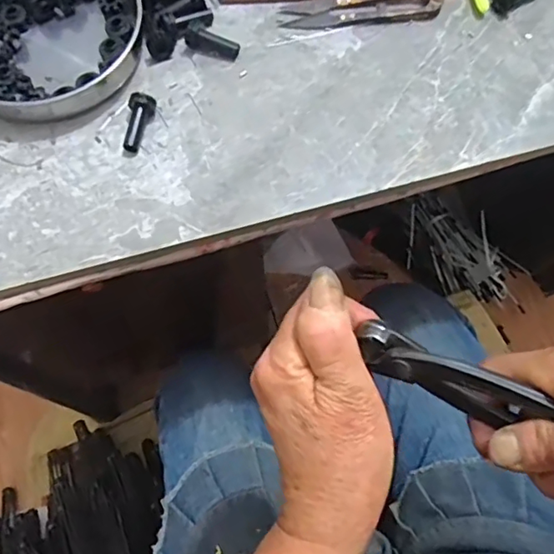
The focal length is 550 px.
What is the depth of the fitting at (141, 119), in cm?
37.1
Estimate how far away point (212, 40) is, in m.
0.384
